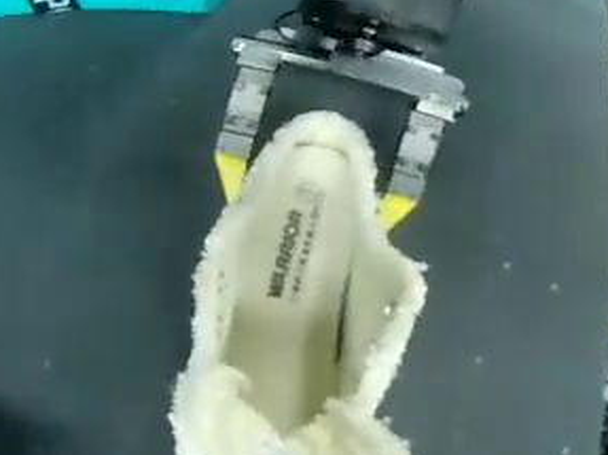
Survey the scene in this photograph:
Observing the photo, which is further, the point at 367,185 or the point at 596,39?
the point at 596,39

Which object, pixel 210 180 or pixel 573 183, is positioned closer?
pixel 210 180

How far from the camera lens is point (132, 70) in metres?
0.309

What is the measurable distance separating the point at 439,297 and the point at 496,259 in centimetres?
5.6

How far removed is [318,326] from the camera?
0.244 meters

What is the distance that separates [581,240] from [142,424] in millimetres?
351

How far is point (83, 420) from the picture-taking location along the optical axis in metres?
0.233

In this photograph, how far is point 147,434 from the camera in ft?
0.770

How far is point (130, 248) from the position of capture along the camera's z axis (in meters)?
0.269

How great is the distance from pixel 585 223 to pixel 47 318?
1.343ft

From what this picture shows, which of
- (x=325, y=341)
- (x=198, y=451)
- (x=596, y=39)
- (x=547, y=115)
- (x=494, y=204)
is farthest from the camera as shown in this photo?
(x=596, y=39)

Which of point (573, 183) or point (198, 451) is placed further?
point (573, 183)

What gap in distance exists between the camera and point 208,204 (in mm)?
283

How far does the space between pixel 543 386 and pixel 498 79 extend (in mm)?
262

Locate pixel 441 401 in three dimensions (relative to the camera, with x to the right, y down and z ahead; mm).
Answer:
(87, 111, 261)

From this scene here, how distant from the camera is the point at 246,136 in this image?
0.832 ft

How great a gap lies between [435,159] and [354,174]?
3.53 inches

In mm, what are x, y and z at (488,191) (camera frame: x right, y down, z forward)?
(135, -31, 314)

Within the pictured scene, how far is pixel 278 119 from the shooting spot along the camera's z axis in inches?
12.13

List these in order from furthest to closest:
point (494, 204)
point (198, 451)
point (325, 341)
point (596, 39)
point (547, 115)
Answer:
1. point (596, 39)
2. point (547, 115)
3. point (494, 204)
4. point (325, 341)
5. point (198, 451)

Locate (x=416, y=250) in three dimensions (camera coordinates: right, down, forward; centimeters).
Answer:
(7.4, 1.5, 29.1)

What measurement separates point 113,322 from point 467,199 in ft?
0.828

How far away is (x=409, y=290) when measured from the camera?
18.1 centimetres
